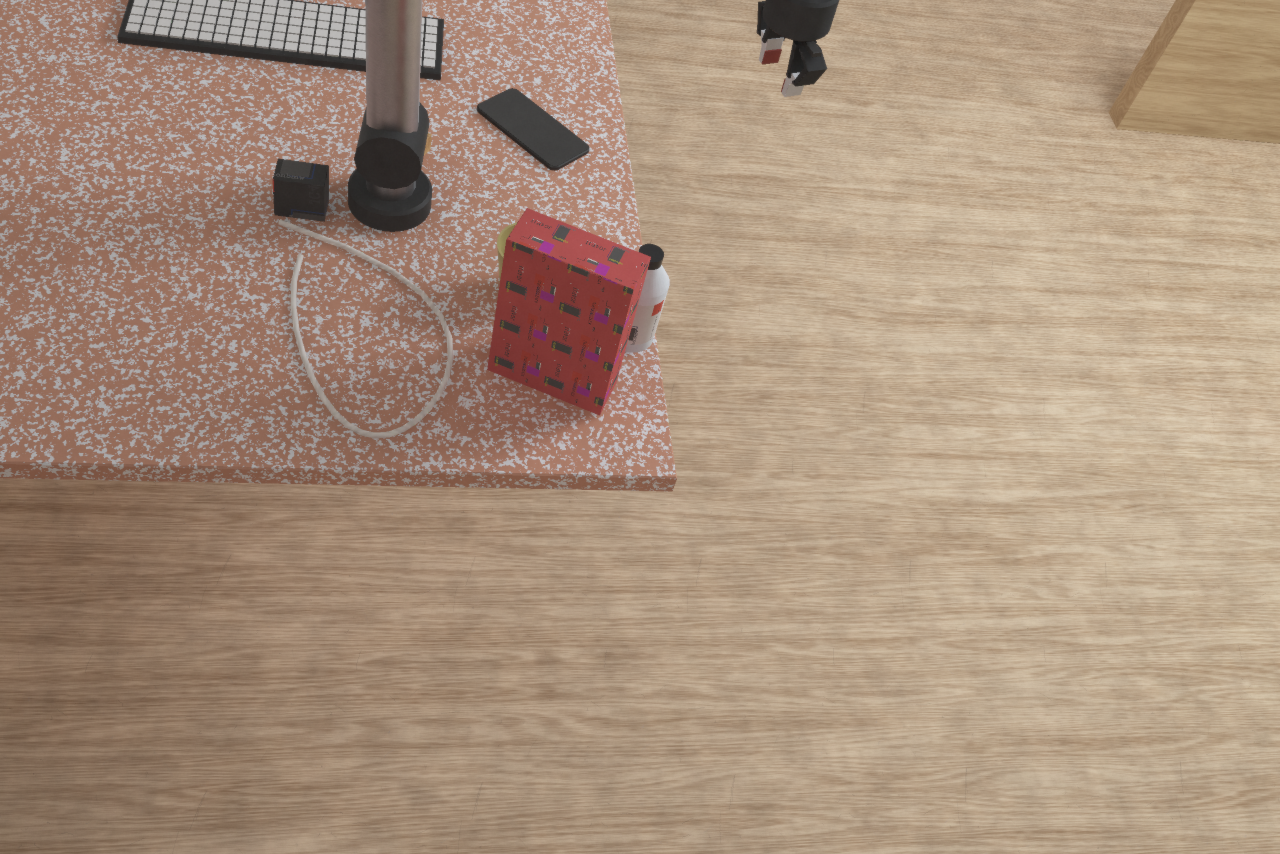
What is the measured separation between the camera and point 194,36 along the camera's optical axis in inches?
68.00

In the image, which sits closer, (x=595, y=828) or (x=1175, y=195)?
(x=595, y=828)

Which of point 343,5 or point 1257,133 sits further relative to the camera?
point 1257,133

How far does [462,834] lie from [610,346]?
0.786 m

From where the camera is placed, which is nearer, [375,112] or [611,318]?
[611,318]

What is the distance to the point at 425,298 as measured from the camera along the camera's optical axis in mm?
1532

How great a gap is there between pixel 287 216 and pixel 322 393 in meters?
0.290

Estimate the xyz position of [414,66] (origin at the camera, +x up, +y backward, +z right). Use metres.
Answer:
(0.411, -1.438, -0.257)

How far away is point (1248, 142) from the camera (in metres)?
3.188

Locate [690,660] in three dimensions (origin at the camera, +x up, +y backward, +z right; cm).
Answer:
(-36.9, -199.3, 8.0)

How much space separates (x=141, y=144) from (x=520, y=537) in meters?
0.838

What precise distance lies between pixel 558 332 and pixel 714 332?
1065 mm

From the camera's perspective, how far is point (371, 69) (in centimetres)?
143.6

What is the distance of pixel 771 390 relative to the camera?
237.3 centimetres

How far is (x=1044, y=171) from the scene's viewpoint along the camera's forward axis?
116.20 inches

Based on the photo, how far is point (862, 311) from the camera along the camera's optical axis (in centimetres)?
254.9

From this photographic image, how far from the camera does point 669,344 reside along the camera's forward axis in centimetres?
239.5
